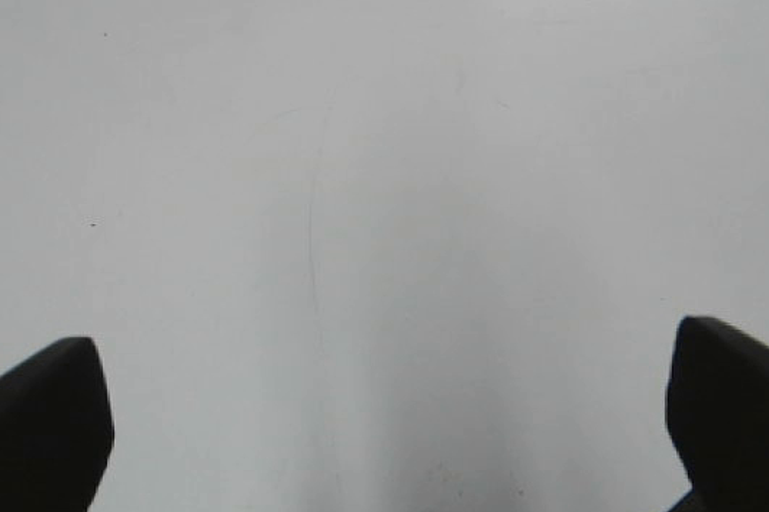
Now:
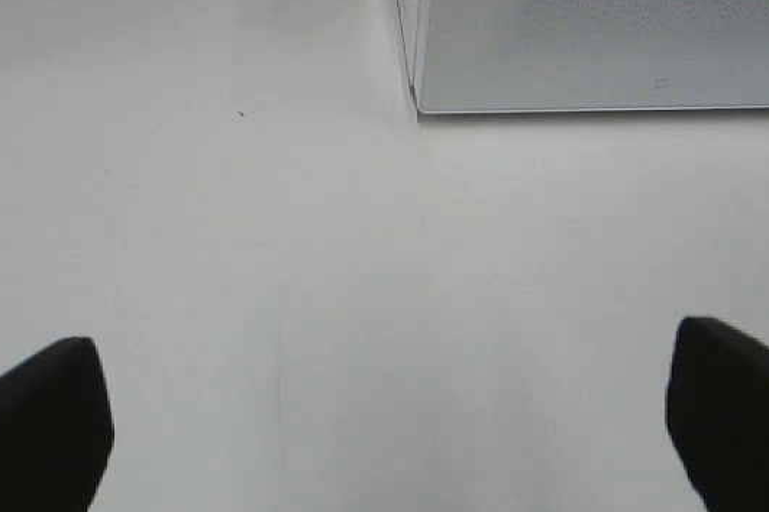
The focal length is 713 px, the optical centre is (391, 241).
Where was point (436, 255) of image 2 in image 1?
[476, 119]
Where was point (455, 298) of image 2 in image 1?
[498, 169]
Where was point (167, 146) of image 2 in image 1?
[168, 0]
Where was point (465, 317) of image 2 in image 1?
[510, 190]
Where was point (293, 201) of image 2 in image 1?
[314, 62]
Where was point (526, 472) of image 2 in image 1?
[577, 356]
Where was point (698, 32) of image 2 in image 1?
out of view
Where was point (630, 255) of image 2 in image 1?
[697, 110]
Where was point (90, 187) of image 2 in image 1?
[89, 53]
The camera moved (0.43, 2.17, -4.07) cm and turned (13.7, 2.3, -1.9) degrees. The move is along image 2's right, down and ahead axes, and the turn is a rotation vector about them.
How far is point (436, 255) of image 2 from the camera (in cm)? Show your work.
Same point in image 1: (476, 119)
Lens distortion: small
With the camera's turn undone = (476, 119) rotated by (-13.7, -2.3, 1.9) degrees = (447, 293)
Disparity in y = 293 - 255 = 38 px
Pixels from centre = 293 - 241 = 52 px
Depth = (focal length * move down - pixels from centre * move ahead) / disparity = (713 * 2.17 - 52 * (-4.07)) / 38 = (1547.21 - (-211.64)) / 38 = 1758.85 / 38 = 46.3 cm
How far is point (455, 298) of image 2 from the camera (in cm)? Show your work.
Same point in image 1: (498, 169)
Lens distortion: small
With the camera's turn undone = (498, 169) rotated by (-13.7, -2.3, 1.9) degrees = (469, 343)
Disparity in y = 343 - 298 = 45 px
Pixels from centre = 343 - 241 = 102 px
Depth = (focal length * move down - pixels from centre * move ahead) / disparity = (713 * 2.17 - 102 * (-4.07)) / 45 = (1547.21 - (-415.14)) / 45 = 1962.35 / 45 = 43.6 cm
